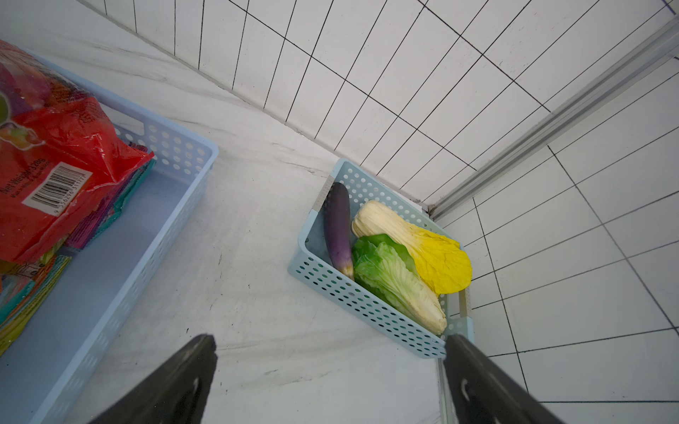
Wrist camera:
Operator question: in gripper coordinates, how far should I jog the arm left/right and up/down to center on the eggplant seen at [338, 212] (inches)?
To center the eggplant seen at [338, 212] on the tool axis, the gripper moves 0.4 in to the right and 3.6 in down.
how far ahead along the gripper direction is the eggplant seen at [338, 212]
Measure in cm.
To be level with the eggplant seen at [338, 212], the gripper must still advance 29.5 cm.
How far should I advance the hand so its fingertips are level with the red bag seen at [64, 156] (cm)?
The forward distance from the fingertips along the tool axis to the red bag seen at [64, 156] is 15.1 cm.
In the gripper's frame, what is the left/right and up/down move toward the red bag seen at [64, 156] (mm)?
The alignment correction needed for the red bag seen at [64, 156] in the gripper frame is 245 mm to the left and 33 mm up.
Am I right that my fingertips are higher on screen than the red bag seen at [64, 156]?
No.
